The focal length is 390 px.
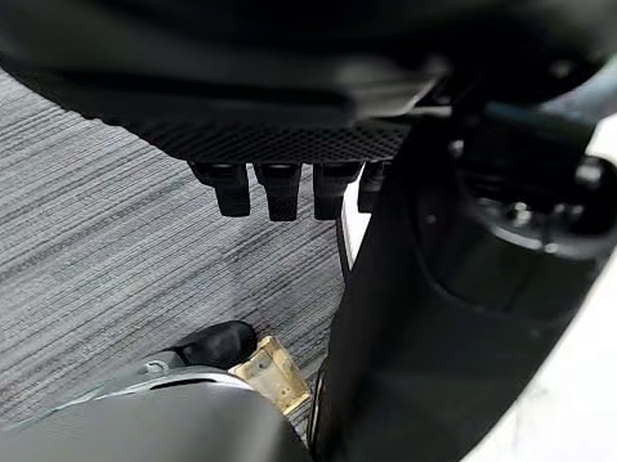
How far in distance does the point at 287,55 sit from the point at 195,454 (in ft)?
0.250

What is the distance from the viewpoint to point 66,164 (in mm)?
613

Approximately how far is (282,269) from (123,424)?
530 mm

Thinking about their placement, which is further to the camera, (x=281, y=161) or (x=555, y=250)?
(x=281, y=161)

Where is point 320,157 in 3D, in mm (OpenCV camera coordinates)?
(2, -15, 82)

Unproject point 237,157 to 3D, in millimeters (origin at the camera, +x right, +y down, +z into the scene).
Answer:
(-15, -15, 86)

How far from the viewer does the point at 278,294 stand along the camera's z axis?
1.996 ft

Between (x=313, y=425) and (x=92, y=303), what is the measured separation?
57.4cm

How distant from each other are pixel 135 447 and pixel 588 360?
1.035 ft

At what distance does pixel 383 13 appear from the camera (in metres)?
0.045

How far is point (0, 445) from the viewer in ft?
0.294

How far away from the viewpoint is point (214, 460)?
7.7 cm

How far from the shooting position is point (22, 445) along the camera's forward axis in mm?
88

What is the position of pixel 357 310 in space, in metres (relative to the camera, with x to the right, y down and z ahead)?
(0.008, 0.014, 0.065)

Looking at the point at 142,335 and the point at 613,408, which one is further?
the point at 142,335

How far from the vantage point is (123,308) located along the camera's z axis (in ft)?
1.868

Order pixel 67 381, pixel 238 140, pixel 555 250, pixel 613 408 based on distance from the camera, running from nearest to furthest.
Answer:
pixel 555 250 < pixel 238 140 < pixel 613 408 < pixel 67 381

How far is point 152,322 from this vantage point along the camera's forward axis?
0.570 m

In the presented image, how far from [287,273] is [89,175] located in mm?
339

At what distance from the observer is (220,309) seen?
59.0 cm

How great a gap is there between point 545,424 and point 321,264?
40.9 centimetres

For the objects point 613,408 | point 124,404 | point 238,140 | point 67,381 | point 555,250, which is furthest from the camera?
point 67,381

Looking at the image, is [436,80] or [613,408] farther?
[613,408]
